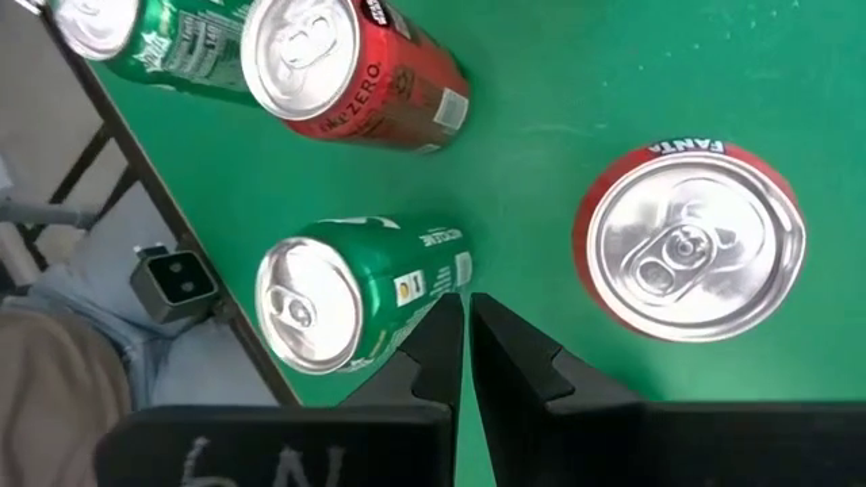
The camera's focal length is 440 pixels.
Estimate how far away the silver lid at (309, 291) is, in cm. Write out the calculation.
True size ≈ 5.5 cm
Edges: (309, 238), (309, 372)
Apparent size = 372 − 238 = 134 px
Distance from the camera = focal length × true size / apparent size = 440 × 5.5 / 134 = 18.1 cm
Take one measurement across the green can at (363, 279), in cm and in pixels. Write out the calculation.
True size ≈ 6.1 cm
Edges: (357, 218), (372, 361)
Apparent size = √((372 − 357)² + (361 − 218)²) = 144 px
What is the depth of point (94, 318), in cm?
61.9
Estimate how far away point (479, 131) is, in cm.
26.7
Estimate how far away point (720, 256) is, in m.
0.121
